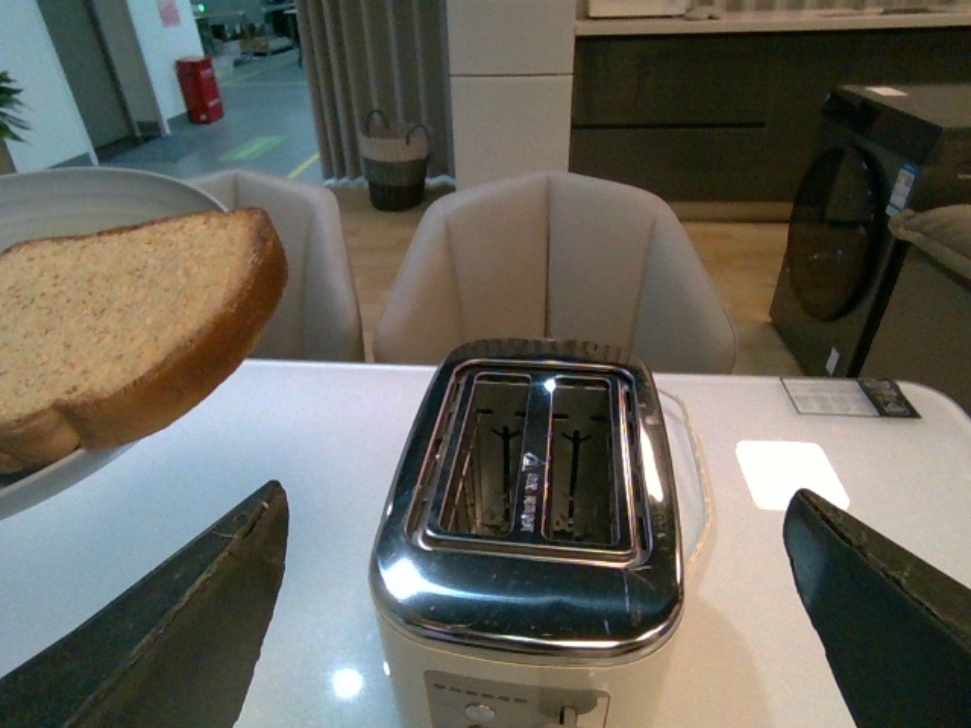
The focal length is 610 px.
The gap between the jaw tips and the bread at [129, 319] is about 17 centimeters.
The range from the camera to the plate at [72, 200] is 30 centimeters.
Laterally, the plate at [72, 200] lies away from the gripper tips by 22 centimeters left.
